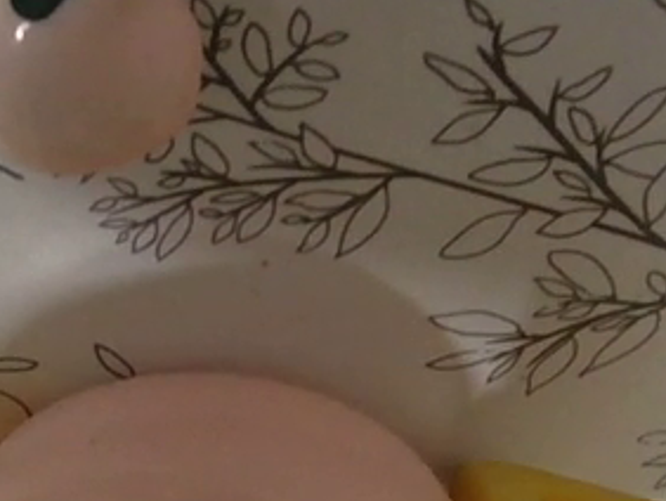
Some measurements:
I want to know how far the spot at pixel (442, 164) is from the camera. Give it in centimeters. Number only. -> 7.5
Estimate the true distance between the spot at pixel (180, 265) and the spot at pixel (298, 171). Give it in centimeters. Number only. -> 1.4
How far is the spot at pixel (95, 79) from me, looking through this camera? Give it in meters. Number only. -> 0.064
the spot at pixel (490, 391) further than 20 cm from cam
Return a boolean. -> False
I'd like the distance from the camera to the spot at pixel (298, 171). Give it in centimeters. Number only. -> 7.4
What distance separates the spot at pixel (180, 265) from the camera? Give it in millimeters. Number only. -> 79
